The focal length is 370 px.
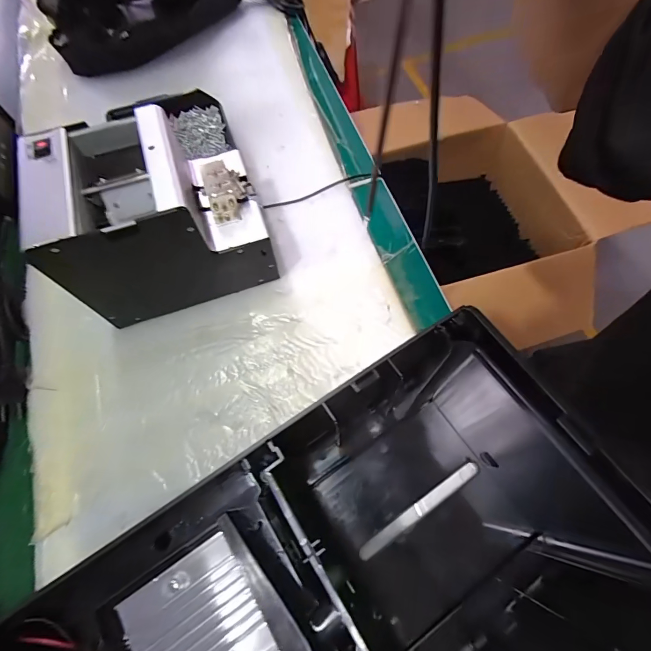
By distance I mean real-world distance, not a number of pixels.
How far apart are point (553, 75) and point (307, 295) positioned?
0.277 m

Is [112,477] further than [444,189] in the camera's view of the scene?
No

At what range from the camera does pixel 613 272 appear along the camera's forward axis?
1333mm

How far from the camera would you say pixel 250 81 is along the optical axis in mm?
523

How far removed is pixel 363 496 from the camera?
323 mm

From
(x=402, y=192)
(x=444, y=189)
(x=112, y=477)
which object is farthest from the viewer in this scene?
(x=444, y=189)

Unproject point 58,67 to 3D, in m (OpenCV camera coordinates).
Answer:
(-0.410, -0.397, 0.574)

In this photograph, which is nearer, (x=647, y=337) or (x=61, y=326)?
(x=647, y=337)

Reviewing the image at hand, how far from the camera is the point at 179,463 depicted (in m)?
0.341

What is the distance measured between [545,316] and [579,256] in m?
0.137

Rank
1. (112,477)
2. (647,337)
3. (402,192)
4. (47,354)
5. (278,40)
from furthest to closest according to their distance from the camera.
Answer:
(402,192) > (278,40) > (47,354) > (112,477) > (647,337)

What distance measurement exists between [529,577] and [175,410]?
0.330m

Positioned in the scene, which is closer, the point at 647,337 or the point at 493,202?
the point at 647,337

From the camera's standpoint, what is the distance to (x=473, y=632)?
0.270 meters

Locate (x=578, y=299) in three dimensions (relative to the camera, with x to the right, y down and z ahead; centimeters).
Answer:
(54.2, -5.6, 79.9)

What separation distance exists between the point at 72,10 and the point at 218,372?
56.8 centimetres

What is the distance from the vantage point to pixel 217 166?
0.353 m

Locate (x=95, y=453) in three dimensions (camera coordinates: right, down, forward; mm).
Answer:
(-213, 119, 345)

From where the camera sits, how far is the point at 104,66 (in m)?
0.554

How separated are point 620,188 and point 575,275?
58.6 centimetres

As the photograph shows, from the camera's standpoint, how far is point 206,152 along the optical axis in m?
0.443

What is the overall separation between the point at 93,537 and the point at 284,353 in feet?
0.724

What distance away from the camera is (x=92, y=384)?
371mm
